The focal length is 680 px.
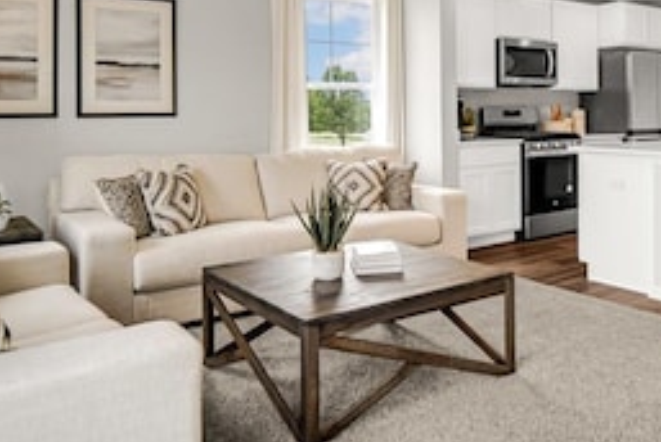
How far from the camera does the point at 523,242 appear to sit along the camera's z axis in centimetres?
597

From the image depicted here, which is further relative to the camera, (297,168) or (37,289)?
(297,168)

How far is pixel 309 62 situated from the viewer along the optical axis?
5383 mm

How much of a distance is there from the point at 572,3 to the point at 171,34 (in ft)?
13.0

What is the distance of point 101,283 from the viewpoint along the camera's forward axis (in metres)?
3.73

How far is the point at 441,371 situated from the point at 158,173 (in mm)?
2149

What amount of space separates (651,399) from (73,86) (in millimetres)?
3749

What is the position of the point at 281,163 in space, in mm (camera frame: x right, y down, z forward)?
(-298, -422, 4851)

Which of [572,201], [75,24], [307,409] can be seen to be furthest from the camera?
[572,201]

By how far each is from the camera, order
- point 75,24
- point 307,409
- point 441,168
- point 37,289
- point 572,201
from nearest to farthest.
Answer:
point 307,409 < point 37,289 < point 75,24 < point 441,168 < point 572,201

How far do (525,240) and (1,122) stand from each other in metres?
4.09

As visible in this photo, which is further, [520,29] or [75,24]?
[520,29]

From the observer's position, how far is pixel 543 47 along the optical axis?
20.1 ft

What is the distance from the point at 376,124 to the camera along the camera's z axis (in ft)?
18.5

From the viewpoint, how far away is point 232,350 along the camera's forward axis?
3369mm

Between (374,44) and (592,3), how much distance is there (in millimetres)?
3052

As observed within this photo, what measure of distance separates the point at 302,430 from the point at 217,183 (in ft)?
7.79

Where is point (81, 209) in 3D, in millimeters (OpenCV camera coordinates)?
(-1393, -103, 4329)

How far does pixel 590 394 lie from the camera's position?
8.91ft

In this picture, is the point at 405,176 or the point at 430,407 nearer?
the point at 430,407

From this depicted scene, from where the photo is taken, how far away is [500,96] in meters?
6.56

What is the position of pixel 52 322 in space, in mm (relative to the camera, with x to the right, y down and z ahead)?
(-937, 331, 2696)

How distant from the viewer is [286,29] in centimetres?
502
